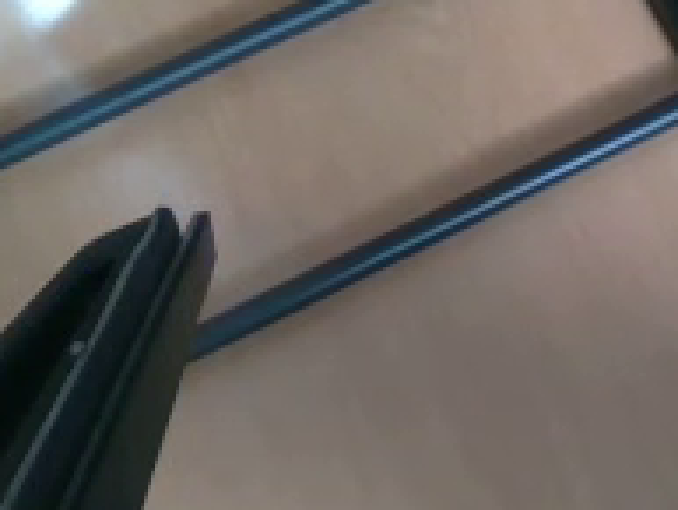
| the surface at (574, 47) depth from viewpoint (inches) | 29 |
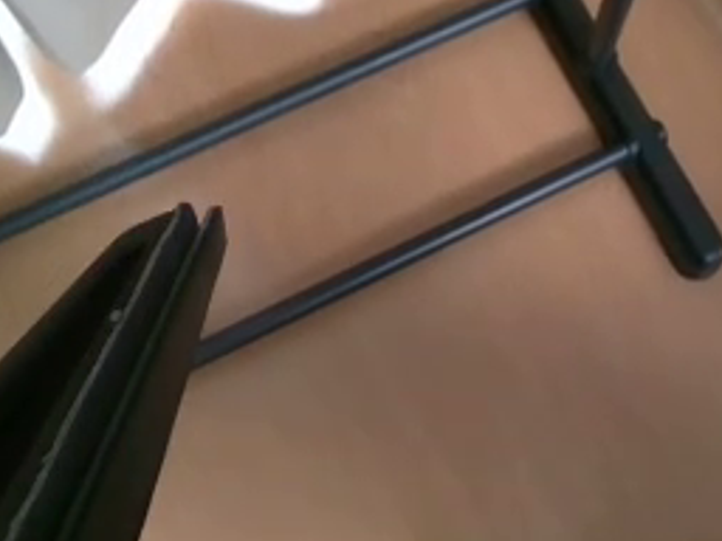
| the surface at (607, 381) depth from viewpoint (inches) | 28 |
